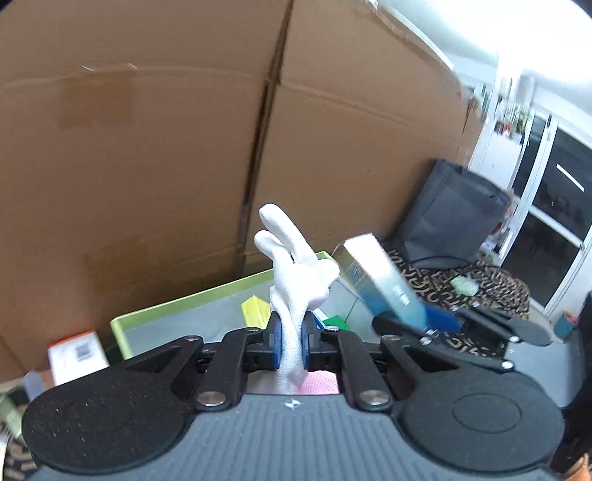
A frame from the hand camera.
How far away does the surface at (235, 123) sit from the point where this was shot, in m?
That's 0.252 meters.
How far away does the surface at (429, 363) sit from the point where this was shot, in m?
That's 0.077 meters.
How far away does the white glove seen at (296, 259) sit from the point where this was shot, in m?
That's 0.160 meters.
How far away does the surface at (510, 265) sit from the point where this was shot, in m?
That's 2.264 meters.
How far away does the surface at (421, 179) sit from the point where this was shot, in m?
That's 0.621 meters.
